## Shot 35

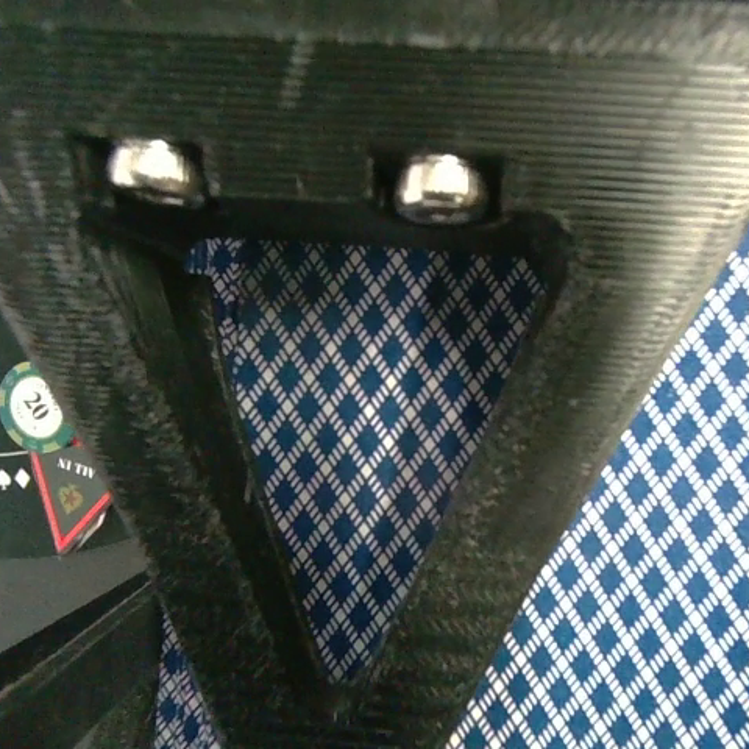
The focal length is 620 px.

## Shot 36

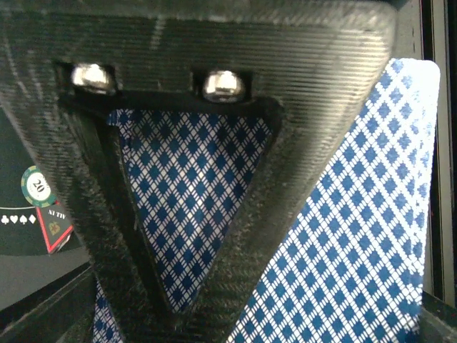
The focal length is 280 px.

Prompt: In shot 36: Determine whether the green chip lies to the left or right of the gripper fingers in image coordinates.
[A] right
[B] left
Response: B

